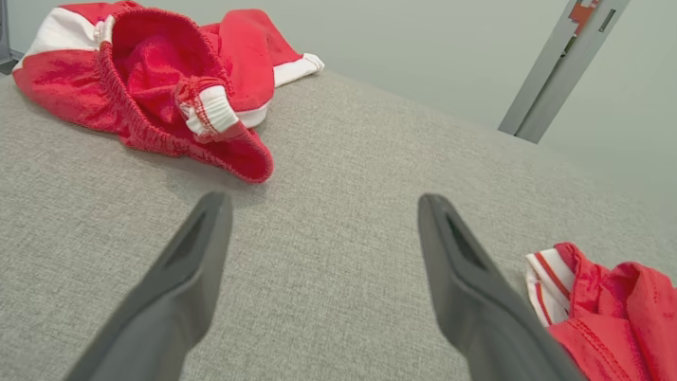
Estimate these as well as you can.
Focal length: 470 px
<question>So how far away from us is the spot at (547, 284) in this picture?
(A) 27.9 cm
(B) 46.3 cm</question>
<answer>A</answer>
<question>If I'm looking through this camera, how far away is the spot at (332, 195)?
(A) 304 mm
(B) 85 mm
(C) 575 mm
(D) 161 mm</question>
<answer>A</answer>
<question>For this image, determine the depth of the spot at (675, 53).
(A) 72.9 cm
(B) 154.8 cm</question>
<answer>A</answer>
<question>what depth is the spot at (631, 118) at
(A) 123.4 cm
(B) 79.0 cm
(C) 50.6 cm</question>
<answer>B</answer>
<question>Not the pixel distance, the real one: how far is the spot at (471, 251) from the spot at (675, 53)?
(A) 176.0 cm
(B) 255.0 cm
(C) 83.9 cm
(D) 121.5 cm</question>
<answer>C</answer>
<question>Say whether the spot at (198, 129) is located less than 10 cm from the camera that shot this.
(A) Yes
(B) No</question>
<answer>B</answer>
